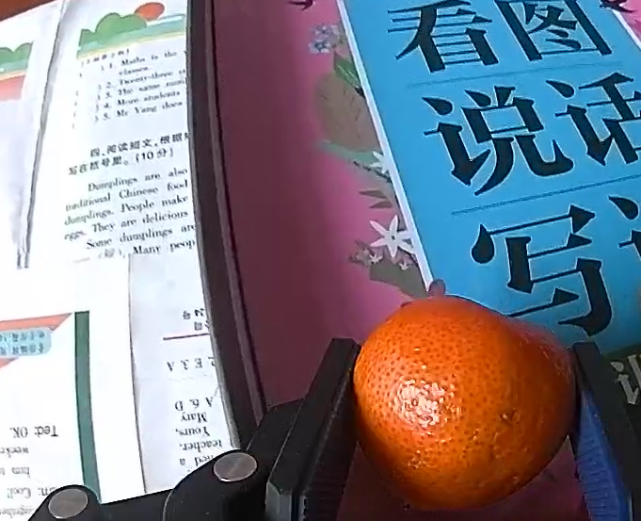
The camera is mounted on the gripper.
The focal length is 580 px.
[request] Is the spot at pixel column 584, row 365 in front of the spot at pixel column 12, row 32, as seen from the camera?
[reply] yes
[request] Okay, the spot at pixel column 536, row 508 versus the spot at pixel column 622, row 8: which one's closer to the camera?
[reply] spot at pixel column 536, row 508
[request] what is the distance from camera to the spot at pixel column 146, row 428 minus the distance to the spot at pixel column 168, row 515
Report lengths in centimeters. A rough figure will do. Digits only.
[reply] 7
[request] Report the depth value at the spot at pixel column 79, row 105. Report lengths in centimeters. A rough figure will do. Digits only.
[reply] 20
